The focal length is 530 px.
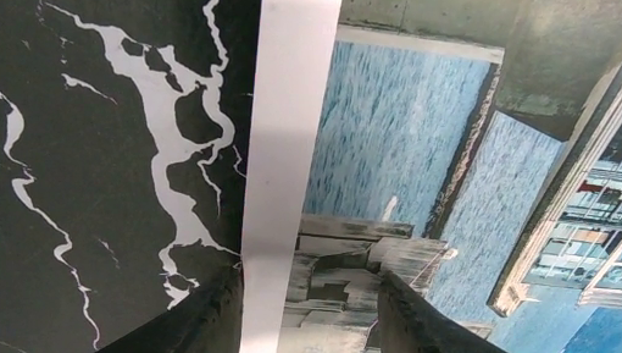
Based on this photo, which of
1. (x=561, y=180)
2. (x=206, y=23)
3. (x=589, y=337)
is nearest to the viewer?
(x=206, y=23)

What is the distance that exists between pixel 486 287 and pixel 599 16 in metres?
0.08

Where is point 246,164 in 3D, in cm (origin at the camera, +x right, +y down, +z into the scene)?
(-1.5, -0.3, 12.7)

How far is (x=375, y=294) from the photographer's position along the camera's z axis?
15.4 centimetres

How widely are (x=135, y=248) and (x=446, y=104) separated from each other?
0.09 meters

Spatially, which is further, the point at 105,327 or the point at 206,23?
the point at 105,327

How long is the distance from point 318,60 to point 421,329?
0.06 metres

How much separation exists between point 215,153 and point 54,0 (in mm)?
44

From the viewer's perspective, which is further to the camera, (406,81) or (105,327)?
(105,327)

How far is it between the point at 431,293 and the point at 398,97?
66mm

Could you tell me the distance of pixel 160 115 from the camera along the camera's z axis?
118 millimetres

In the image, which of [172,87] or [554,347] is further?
[554,347]

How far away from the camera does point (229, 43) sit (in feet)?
0.35

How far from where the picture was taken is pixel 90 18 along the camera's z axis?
4.10 inches

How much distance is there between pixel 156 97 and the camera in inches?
4.53

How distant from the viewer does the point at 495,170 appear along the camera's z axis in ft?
0.41

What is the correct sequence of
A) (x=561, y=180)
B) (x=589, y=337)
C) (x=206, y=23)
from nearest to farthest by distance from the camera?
(x=206, y=23) → (x=561, y=180) → (x=589, y=337)

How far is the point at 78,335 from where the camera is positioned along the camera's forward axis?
0.565ft

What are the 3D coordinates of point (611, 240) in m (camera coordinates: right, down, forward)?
(0.081, 0.017, 0.138)

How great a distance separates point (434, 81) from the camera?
0.11 m

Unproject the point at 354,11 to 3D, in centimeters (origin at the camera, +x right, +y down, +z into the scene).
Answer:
(0.8, -3.1, 10.2)

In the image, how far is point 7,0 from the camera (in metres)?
0.10

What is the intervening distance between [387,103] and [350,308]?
0.07 meters
